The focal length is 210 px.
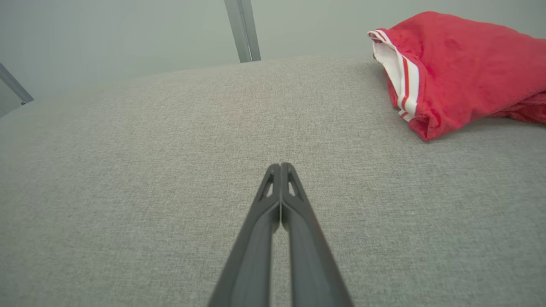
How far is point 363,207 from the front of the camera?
15.7 cm

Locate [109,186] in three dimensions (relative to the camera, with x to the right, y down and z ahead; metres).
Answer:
(-0.162, 0.034, 0.204)

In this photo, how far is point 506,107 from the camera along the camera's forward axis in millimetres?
171

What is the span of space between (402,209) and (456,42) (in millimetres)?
194

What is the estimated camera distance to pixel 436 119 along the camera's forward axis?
179 mm

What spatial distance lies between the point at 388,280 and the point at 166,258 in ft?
0.49

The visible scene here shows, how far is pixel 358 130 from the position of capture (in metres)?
0.21

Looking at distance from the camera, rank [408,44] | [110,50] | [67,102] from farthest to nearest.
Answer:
[110,50] → [67,102] → [408,44]

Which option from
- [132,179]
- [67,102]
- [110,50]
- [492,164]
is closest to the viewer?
[492,164]

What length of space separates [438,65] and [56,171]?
432 mm

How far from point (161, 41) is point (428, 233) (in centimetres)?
83.9

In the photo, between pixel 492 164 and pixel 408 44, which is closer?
pixel 492 164

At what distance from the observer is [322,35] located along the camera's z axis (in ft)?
2.14

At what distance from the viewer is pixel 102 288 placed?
0.14 m

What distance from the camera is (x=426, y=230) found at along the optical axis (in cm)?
14.1

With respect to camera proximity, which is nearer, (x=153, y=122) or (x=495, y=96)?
(x=495, y=96)

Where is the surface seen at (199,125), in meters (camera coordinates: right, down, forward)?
(-0.088, -0.031, 0.251)

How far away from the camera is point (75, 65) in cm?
76.4

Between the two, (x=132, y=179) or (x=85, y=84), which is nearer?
(x=132, y=179)

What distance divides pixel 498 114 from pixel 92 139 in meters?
0.46

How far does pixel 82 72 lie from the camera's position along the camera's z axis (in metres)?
0.78

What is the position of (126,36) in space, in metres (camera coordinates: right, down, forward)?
(-0.486, -0.381, 0.682)

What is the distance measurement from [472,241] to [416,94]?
0.13 meters
